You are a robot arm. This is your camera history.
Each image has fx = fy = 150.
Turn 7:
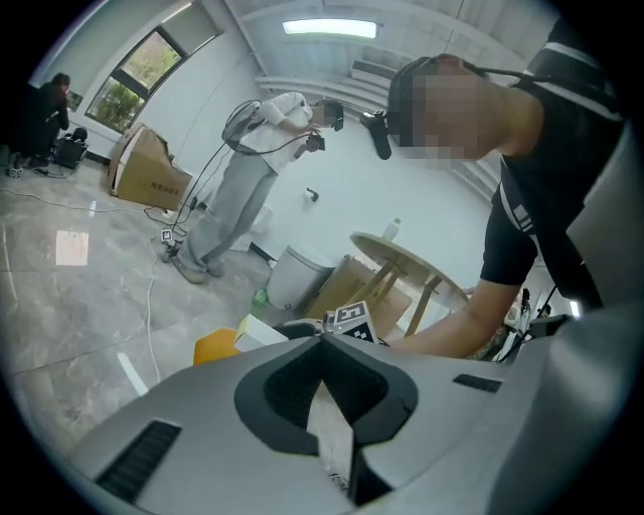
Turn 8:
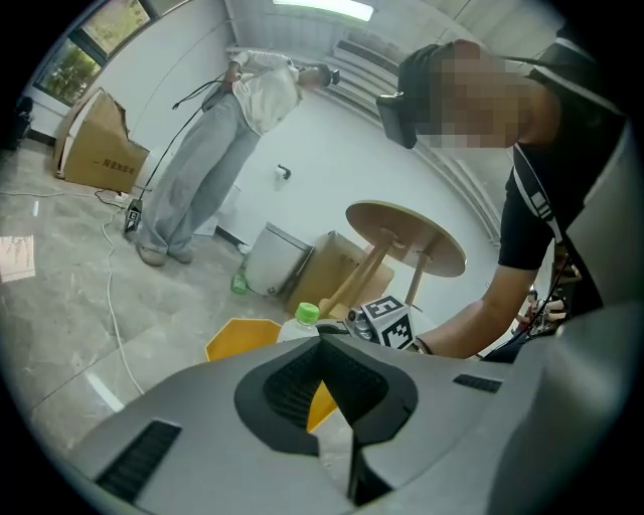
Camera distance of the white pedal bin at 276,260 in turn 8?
0.98 m
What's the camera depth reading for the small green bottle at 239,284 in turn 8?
0.91 m
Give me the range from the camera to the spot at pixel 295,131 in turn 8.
1.65 m
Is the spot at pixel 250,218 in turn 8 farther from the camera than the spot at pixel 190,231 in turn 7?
Yep
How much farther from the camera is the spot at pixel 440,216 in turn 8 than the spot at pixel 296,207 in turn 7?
0.45 m
